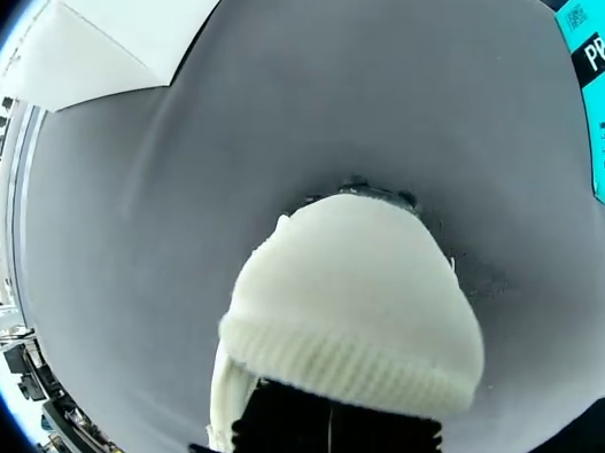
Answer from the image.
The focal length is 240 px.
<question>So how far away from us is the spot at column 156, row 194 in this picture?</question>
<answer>156 millimetres</answer>
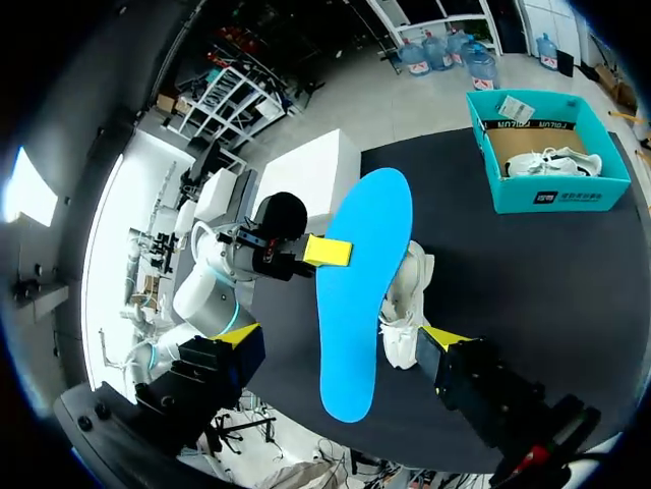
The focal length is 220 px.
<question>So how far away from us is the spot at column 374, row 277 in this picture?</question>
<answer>154 millimetres</answer>
